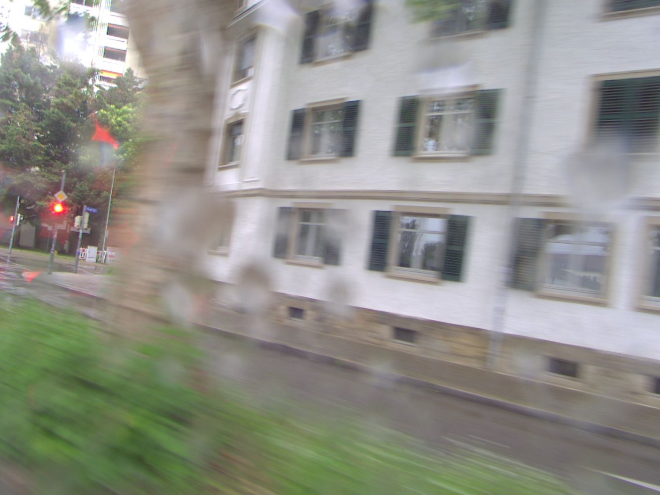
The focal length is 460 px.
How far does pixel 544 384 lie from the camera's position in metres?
9.76

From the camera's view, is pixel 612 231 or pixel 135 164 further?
pixel 135 164

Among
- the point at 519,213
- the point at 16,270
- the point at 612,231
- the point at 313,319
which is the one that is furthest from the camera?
the point at 16,270

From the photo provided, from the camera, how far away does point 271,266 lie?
47.0 feet

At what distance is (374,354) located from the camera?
10436 millimetres

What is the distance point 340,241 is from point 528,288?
486 cm

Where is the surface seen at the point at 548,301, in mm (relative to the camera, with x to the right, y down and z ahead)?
(4694, 1131, 10272)

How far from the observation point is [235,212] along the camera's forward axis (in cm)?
1562

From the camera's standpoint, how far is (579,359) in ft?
32.1

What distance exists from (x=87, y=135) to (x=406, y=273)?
40.6 m

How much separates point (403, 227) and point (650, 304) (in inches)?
222

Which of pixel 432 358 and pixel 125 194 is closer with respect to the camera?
pixel 432 358

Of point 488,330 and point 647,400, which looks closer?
point 647,400

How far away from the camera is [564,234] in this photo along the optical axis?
428 inches

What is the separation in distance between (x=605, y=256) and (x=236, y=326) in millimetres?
8567

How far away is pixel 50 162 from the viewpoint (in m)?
41.8

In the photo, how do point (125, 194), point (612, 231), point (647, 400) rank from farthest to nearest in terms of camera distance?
point (125, 194), point (612, 231), point (647, 400)

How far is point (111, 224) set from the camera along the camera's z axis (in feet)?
152

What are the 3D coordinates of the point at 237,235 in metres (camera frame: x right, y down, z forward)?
(-3.09, -0.37, 15.30)

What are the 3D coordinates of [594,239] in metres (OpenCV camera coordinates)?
(5.81, -0.15, 10.60)

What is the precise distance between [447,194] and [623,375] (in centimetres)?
513

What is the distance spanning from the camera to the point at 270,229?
14.5 meters

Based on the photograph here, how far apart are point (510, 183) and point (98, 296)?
12149 millimetres
